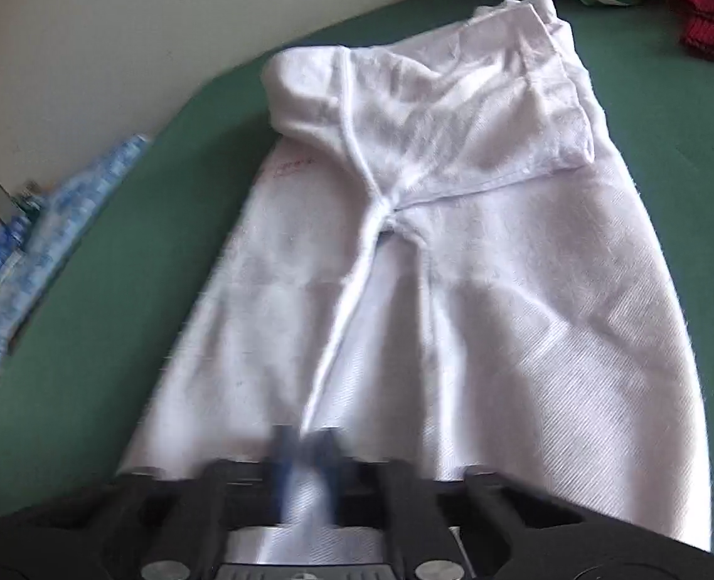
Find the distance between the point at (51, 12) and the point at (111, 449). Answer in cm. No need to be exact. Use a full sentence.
The actual distance between the point at (51, 12) and the point at (111, 449) is close to 77 centimeters.

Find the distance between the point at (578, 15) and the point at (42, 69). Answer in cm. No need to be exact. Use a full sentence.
The actual distance between the point at (578, 15) and the point at (42, 69) is close to 87 centimeters.

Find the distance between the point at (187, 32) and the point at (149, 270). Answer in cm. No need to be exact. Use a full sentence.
The actual distance between the point at (187, 32) and the point at (149, 270) is close to 48 centimeters.

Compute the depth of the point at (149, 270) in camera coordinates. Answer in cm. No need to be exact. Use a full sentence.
Seen from the camera, the point at (149, 270) lies at a depth of 33 centimeters.

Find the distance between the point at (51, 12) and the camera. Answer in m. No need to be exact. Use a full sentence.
The z-distance from the camera to the point at (51, 12) is 0.56 meters.

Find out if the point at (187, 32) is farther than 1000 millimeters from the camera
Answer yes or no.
no

